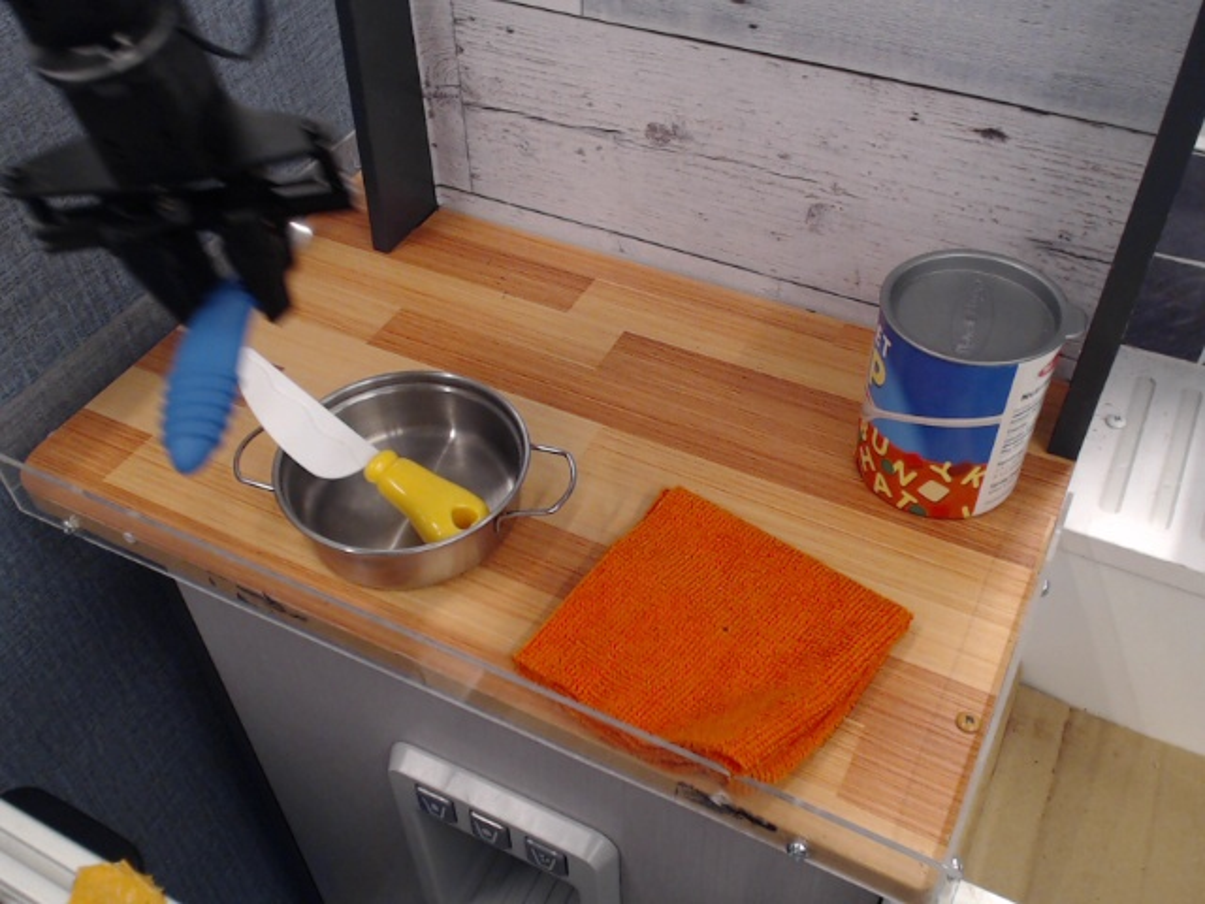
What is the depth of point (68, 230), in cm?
36.0
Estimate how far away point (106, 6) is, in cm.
29.2
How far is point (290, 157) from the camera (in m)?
0.343
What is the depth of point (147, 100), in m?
0.316
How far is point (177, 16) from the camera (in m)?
0.332
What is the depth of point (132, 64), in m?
0.300
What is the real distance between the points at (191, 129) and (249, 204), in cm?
3.0
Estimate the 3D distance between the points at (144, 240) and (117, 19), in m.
0.077
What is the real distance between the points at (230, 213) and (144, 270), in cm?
3.8
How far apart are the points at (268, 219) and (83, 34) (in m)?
0.075
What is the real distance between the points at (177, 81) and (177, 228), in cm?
5.5
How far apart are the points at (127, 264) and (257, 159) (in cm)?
5.8
